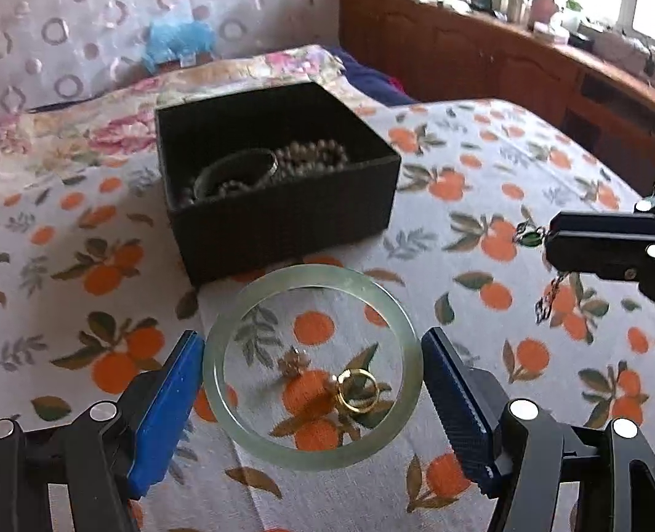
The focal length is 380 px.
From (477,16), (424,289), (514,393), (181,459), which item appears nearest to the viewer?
(181,459)

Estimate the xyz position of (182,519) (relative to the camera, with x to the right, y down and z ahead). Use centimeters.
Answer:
(-5.7, 10.5, 12.1)

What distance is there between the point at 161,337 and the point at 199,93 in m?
1.130

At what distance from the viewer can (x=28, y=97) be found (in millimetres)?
1354

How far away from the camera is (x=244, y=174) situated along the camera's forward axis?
0.266m

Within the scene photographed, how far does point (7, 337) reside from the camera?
16.5 centimetres

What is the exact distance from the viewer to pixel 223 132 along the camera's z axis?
0.869 feet

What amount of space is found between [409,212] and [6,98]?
7.019ft

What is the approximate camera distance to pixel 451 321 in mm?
197

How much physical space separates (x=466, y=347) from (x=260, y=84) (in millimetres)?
1191

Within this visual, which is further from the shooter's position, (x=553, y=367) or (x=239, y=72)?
(x=239, y=72)

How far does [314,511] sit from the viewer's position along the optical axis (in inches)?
5.12

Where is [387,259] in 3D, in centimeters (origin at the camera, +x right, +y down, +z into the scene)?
(3.6, -0.4, 22.6)

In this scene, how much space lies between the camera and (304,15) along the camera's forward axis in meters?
1.810

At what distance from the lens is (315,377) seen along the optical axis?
0.173 meters

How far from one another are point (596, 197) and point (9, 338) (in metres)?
0.475

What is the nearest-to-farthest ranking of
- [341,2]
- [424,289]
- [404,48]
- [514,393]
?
[514,393] → [424,289] → [404,48] → [341,2]

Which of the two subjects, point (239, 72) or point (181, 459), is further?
point (239, 72)

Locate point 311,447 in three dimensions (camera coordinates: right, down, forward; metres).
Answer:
(-0.006, 0.078, 0.150)

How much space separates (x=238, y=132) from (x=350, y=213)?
0.400ft

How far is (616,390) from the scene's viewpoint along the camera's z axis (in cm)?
16.3

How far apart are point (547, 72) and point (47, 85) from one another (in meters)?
2.259

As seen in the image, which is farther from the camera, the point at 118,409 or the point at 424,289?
the point at 424,289
